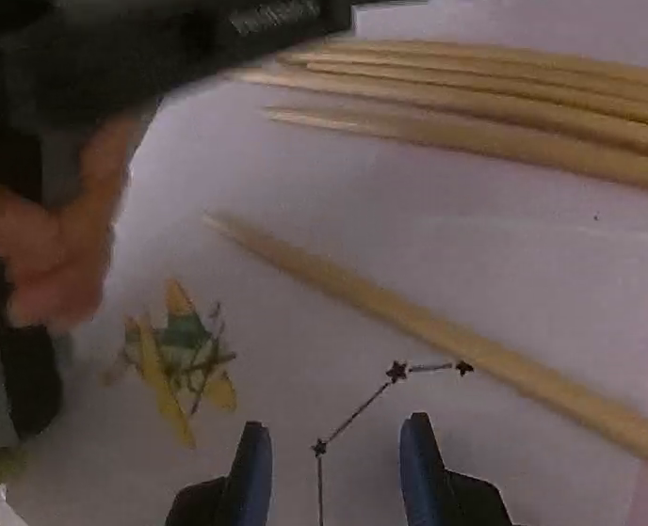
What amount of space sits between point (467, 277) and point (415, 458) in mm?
49

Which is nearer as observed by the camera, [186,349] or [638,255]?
[638,255]

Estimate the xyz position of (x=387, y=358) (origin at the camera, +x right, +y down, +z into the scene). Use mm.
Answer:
(15, 22, 132)

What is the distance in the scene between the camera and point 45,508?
6.87 inches

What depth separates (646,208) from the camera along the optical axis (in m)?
0.11

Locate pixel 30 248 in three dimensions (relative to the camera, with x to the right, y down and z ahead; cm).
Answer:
(-5.7, -0.3, 10.3)

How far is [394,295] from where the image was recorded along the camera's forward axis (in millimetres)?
139

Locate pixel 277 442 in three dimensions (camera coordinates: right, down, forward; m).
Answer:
(-0.012, 0.044, 0.137)

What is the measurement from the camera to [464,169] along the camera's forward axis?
0.485 feet

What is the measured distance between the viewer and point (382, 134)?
17.2 centimetres

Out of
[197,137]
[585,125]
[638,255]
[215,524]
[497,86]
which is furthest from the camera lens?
[197,137]

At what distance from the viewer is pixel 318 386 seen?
0.14 m

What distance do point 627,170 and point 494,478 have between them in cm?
7.4

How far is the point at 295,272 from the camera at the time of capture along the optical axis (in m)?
0.16

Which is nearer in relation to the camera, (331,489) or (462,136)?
(331,489)

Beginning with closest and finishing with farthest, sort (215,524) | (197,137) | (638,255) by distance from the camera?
(215,524) < (638,255) < (197,137)

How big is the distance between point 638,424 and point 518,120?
8.5cm

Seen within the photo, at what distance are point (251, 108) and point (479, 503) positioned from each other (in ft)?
0.59

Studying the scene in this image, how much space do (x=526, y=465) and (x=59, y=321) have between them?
10.4 centimetres

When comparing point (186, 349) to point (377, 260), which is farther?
point (186, 349)

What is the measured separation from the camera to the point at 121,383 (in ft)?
0.60

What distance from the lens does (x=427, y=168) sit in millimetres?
155
